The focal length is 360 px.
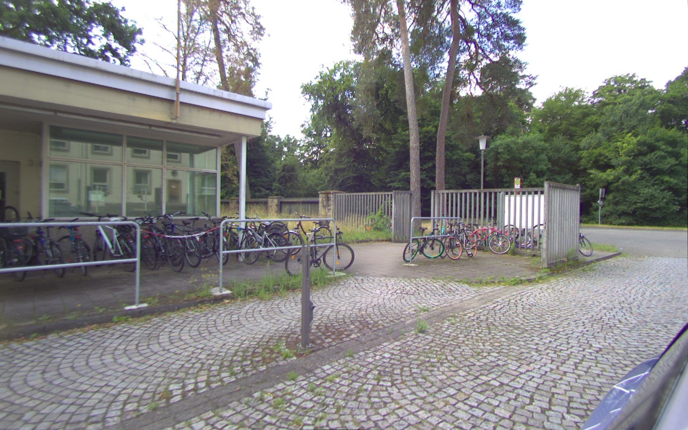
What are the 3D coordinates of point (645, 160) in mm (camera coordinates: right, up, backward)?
(34297, 5441, -39820)

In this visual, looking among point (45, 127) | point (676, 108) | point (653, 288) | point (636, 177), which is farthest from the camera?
point (676, 108)

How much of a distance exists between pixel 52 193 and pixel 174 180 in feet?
15.7

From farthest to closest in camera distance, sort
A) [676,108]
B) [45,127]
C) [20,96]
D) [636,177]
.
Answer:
[676,108], [636,177], [45,127], [20,96]

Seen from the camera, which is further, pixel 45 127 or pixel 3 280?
pixel 45 127

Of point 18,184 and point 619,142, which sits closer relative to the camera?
point 18,184

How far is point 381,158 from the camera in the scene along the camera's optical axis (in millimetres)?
53384

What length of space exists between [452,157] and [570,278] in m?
36.3

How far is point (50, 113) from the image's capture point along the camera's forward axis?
700 cm

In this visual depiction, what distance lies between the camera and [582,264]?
1022cm

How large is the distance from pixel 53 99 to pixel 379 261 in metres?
7.34

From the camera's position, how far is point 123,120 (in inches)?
285

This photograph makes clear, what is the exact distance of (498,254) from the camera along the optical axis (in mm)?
11331

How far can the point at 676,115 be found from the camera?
190 ft

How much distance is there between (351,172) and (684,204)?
121ft

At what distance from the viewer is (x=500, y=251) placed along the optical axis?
1214cm

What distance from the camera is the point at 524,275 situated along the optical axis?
781 cm

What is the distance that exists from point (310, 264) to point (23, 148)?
7.85 m

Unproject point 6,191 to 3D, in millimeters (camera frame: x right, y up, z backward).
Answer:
(-8142, 454, -8705)

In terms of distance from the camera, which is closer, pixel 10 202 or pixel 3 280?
pixel 3 280

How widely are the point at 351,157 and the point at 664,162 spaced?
34.3m

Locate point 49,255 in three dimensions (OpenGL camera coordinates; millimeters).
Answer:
(-5408, -797, -6635)

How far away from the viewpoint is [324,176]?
167ft
